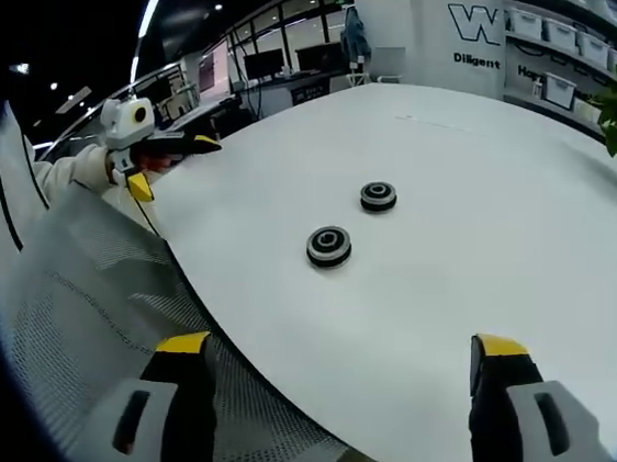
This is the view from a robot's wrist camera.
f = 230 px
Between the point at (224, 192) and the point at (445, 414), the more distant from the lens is the point at (224, 192).
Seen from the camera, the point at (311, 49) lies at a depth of 265.1 centimetres.
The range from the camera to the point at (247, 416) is 12.0 centimetres.
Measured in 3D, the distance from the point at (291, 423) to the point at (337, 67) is 291.9 centimetres.
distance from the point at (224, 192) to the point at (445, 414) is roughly 42.4 centimetres
